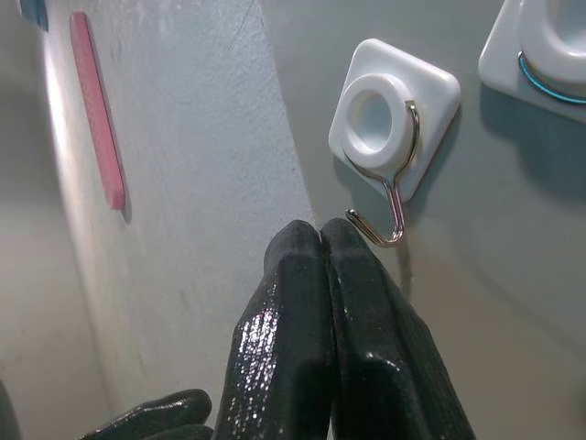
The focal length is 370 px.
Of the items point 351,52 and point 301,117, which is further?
point 301,117

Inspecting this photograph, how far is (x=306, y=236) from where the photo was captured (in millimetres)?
83

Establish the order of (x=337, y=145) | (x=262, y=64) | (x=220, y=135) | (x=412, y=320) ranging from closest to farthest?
1. (x=412, y=320)
2. (x=337, y=145)
3. (x=262, y=64)
4. (x=220, y=135)

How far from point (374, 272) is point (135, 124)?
38.8 centimetres

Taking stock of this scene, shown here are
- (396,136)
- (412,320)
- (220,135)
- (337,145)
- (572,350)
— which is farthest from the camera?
(220,135)

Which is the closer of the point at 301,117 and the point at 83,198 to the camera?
the point at 301,117

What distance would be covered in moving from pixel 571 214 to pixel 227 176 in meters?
0.176

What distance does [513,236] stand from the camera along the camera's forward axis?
0.094 m

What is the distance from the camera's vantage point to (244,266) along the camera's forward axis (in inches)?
8.93

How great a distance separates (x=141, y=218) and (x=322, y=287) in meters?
0.408

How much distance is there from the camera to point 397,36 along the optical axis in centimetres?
11.1

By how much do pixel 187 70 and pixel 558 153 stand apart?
0.758ft

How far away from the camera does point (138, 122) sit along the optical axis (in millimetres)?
380

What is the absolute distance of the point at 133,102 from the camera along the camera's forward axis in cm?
38.4

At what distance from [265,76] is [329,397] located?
0.500ft

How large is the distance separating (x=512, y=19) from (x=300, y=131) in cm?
9.2

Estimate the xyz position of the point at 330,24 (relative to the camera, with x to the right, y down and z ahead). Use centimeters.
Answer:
(1.4, -6.9, 13.3)

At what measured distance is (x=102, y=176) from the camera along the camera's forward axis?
0.524 meters

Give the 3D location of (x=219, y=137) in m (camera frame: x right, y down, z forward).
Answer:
(-0.045, -0.049, 0.226)

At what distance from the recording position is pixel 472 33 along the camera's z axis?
0.093 m

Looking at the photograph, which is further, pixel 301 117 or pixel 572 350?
pixel 301 117

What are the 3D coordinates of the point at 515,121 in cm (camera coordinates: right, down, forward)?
(5.3, -2.3, 8.9)

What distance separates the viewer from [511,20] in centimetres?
8.1
